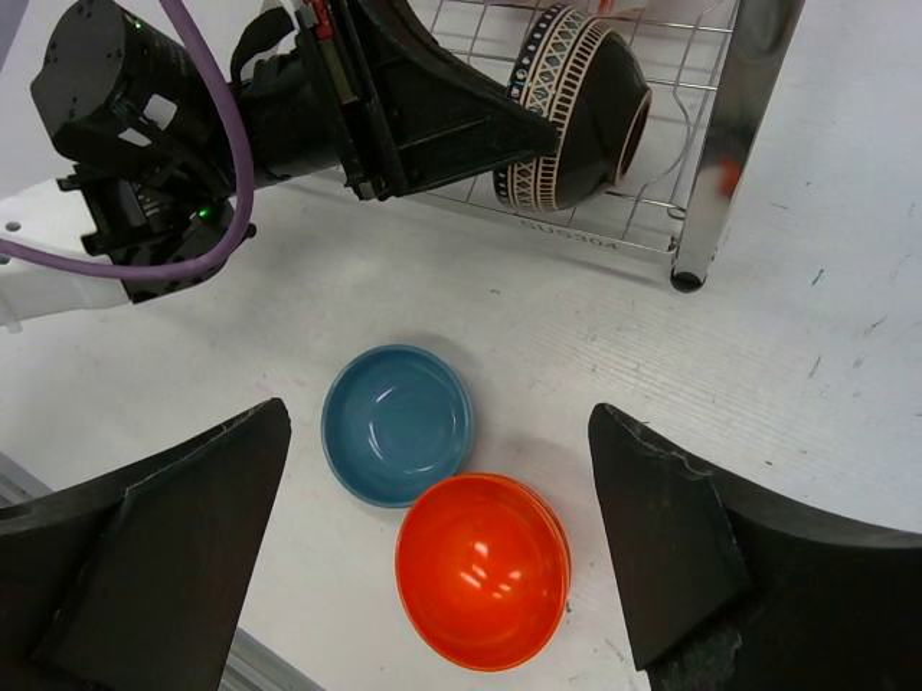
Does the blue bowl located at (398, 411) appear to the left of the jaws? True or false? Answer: true
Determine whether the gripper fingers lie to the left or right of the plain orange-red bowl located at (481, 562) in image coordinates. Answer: left
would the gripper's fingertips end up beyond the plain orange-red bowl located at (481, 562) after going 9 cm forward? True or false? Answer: true
